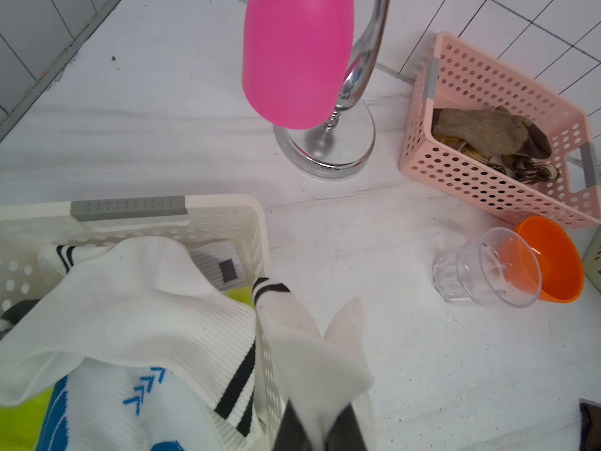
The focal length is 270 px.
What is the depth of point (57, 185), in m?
0.271
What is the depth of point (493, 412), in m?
0.330
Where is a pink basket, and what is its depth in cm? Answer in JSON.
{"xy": [464, 79], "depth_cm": 45.5}
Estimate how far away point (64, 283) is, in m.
0.193
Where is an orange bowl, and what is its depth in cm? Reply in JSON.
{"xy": [555, 251], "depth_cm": 38.6}
